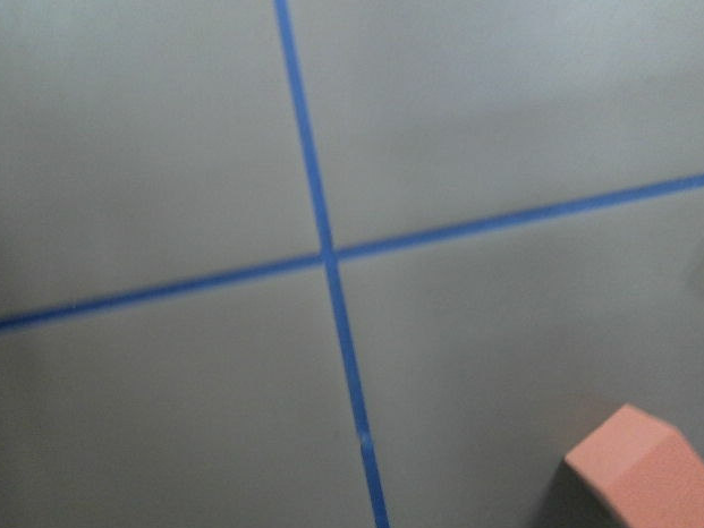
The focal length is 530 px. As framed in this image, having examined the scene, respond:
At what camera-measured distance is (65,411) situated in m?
0.38

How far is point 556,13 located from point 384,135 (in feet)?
0.52

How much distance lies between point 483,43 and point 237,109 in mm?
189

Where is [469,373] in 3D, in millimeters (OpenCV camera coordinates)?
(86, 80, 385)

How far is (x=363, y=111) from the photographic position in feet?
1.28

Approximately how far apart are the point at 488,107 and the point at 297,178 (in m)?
0.15

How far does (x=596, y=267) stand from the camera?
0.39 m

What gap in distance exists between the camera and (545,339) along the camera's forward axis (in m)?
0.39

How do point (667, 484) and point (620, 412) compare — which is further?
point (620, 412)

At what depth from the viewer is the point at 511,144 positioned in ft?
1.28

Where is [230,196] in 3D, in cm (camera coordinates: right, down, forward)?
(-8.9, -5.0, 38.8)

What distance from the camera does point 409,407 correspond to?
38.4cm

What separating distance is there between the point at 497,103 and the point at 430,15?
0.08m

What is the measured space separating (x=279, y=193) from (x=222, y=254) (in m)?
0.06

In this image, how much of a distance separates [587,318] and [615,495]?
0.12 meters

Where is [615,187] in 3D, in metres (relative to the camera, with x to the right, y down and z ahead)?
(0.194, -0.057, 0.391)

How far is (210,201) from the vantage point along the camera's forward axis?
388 millimetres

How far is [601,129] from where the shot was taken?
1.286 feet

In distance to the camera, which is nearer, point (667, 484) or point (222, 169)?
point (667, 484)

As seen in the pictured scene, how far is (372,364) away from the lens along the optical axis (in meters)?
0.39

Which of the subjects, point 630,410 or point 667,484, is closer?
point 667,484
